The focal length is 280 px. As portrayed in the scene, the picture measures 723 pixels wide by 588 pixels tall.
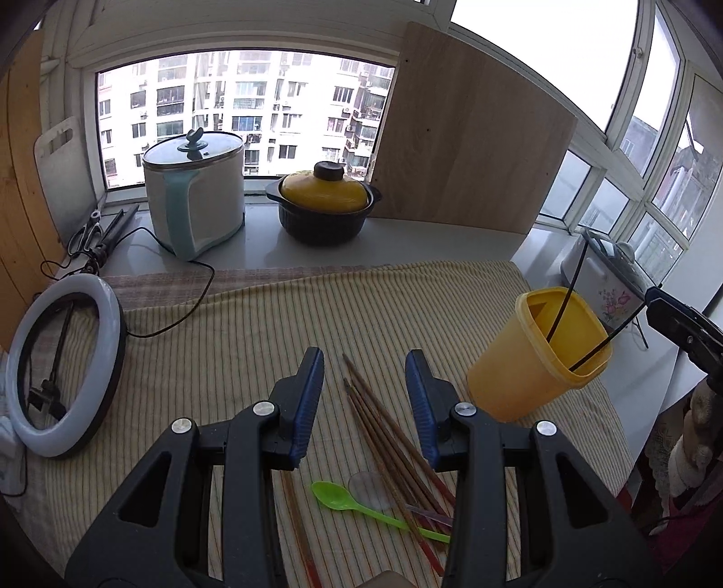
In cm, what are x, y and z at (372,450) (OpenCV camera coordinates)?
(0.9, 16.1, 23.9)

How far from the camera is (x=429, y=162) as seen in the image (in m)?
0.513

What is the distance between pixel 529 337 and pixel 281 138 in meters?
0.549

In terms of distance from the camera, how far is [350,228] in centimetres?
44.1

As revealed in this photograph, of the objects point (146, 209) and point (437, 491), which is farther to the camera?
point (146, 209)

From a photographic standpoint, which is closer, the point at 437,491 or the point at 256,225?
the point at 437,491

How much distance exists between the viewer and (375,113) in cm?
51.0

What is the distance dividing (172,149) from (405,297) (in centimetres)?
42.0

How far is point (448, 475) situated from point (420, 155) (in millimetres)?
525

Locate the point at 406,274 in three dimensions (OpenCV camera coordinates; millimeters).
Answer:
(70, -19, 441)

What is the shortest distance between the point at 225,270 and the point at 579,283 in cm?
71.5

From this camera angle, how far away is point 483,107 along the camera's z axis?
0.447 m

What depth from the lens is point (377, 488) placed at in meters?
0.213

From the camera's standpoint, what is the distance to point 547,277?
60.0 centimetres

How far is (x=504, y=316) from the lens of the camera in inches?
17.06

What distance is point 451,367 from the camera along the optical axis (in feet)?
1.102

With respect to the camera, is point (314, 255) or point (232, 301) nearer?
point (232, 301)
